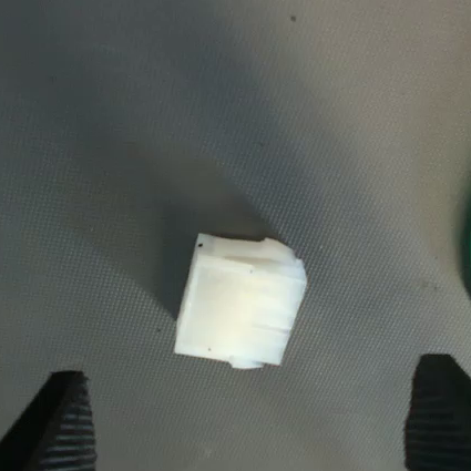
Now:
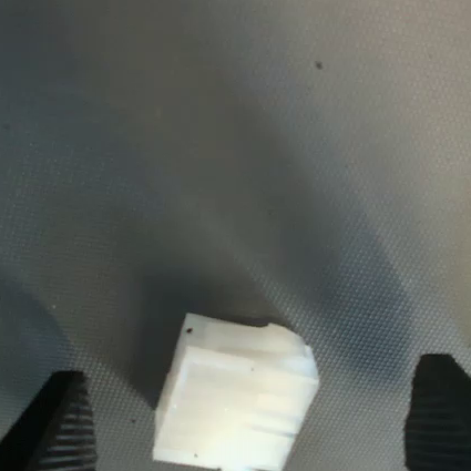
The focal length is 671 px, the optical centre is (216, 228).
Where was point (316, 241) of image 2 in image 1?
[300, 167]
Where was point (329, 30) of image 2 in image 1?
out of view
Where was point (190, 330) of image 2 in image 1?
[201, 245]
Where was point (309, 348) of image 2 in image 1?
[300, 261]
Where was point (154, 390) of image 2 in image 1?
[175, 305]
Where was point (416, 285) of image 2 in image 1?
[386, 204]
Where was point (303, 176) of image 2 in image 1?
[286, 112]
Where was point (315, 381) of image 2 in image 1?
[303, 282]
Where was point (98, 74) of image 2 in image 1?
[119, 33]
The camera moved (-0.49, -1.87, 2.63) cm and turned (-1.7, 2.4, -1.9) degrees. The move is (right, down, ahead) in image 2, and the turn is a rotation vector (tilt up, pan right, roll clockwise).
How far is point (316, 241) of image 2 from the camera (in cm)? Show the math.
In image 1: (300, 167)
Lens distortion: small
Without the rotation = (300, 167) rotated by (1.7, -2.4, 1.9) degrees = (274, 150)
Shift in y = 150 - 241 = -91 px
Pixels from centre = 150 - 228 = -78 px
Depth = (focal length · move down - pixels from centre · move ahead) / shift = (671 · (-1.87) - (-78) · 2.63) / (-91) = (-1254.77 - (-205.14)) / (-91) = -1049.63 / (-91) = 11.5 cm
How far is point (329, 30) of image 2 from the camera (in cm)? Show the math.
In image 1: out of view, so can't triangulate
Depth by eye ≈ 10.0 cm
